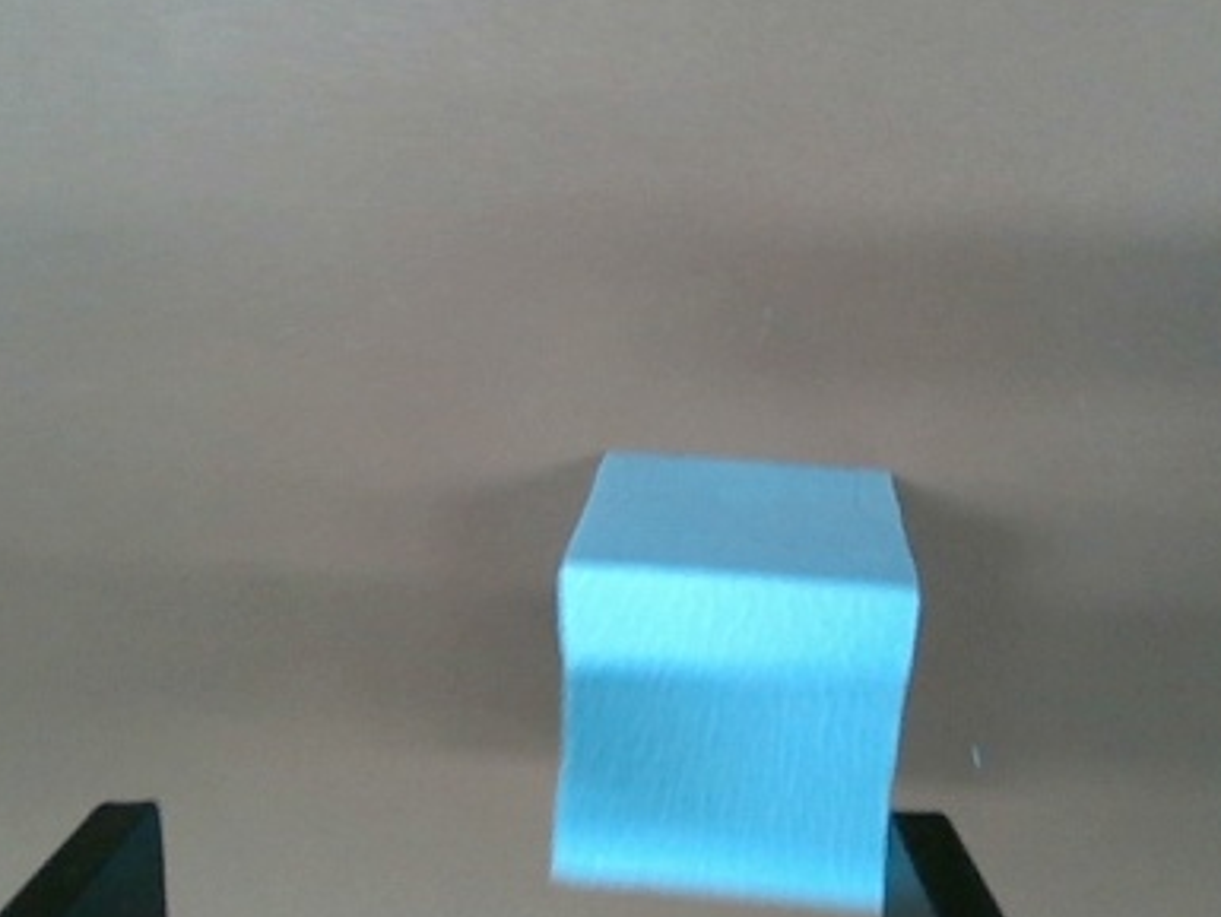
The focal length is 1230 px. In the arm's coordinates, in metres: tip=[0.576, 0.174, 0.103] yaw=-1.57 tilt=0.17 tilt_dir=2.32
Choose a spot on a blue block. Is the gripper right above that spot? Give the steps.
Blue block: pixel (731, 674)
Spot straight below the gripper: (580, 694)
Offset right in the picture ≈ 0.024 m
Offset up in the picture ≈ 0.004 m
Picture right, in the arm's axes = (cos(yaw), sin(yaw)) = (cos(-1.57), sin(-1.57)) = (0.001, -1.000)
Picture up, in the arm's axes = (-sin(yaw), cos(yaw)) = (1.000, 0.001)
Move = offset right * picture right + offset up * picture up = 0.024 * (0.001, -1.000) + 0.004 * (1.000, 0.001) = (0.004, -0.024) m
Goal = tip + move = (0.576, 0.174) + (0.004, -0.024) = (0.580, 0.150) m
Distance to move = sqrt(0.004^2 + (-0.024)^2) = 0.024 m
Lined up (within 0.02 m)? 0.024 >= 0.02, so no
